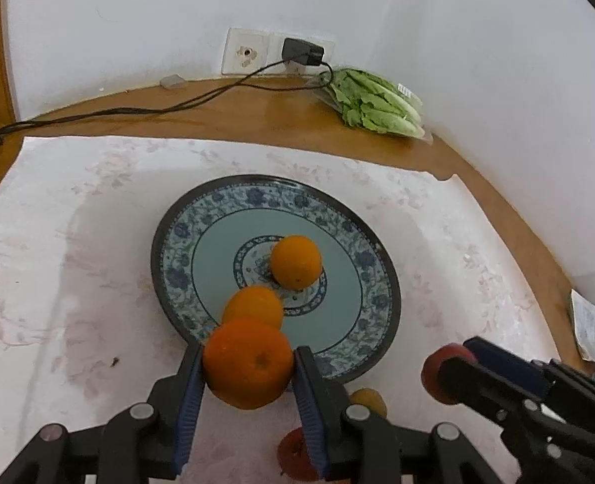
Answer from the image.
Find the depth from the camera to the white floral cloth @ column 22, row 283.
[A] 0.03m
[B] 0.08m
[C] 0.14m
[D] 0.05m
C
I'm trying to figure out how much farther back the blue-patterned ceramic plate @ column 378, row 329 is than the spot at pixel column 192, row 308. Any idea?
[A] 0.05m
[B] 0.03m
B
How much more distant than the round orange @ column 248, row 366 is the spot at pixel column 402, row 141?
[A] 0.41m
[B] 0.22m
A
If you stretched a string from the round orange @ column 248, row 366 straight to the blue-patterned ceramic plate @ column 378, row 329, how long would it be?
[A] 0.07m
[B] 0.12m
B
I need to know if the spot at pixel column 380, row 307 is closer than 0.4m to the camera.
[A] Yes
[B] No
A
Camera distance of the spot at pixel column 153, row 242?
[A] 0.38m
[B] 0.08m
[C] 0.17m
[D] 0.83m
C
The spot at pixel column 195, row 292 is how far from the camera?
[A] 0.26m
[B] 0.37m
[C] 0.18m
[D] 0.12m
C
